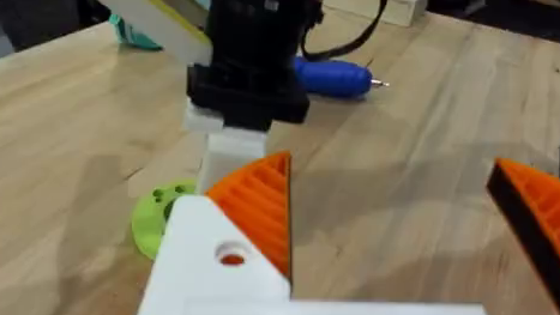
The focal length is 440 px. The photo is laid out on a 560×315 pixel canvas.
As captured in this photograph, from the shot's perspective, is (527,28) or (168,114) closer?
(168,114)

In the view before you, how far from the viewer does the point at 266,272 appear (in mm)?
84

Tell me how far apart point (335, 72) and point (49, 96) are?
1.134ft

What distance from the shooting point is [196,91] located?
0.233 metres

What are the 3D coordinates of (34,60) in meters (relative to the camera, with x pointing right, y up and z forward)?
(-0.328, 0.130, 0.585)

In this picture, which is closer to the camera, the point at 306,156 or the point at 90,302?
the point at 90,302

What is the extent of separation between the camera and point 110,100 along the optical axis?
52.4 centimetres

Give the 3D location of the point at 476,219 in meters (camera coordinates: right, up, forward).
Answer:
(0.187, -0.059, 0.413)

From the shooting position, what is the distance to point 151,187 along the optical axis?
41.1cm

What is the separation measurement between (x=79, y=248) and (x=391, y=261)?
9.98 inches

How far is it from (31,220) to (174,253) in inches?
13.38

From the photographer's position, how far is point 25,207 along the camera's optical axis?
0.379 metres

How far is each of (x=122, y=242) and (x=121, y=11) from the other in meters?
0.201

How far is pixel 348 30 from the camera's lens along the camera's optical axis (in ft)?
2.522

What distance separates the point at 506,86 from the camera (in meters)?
0.638

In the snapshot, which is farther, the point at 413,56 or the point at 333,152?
the point at 413,56

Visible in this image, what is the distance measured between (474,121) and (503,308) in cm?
28.3

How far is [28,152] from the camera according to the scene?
43.6 cm

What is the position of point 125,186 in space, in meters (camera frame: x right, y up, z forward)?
(-0.144, -0.027, 0.410)

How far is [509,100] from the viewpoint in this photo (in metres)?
0.605

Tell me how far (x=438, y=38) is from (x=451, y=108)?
249 mm

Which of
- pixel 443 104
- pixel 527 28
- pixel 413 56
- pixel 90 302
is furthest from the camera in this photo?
pixel 527 28

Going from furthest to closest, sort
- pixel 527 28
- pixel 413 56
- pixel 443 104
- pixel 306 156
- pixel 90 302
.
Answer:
pixel 527 28 > pixel 413 56 > pixel 443 104 > pixel 306 156 > pixel 90 302
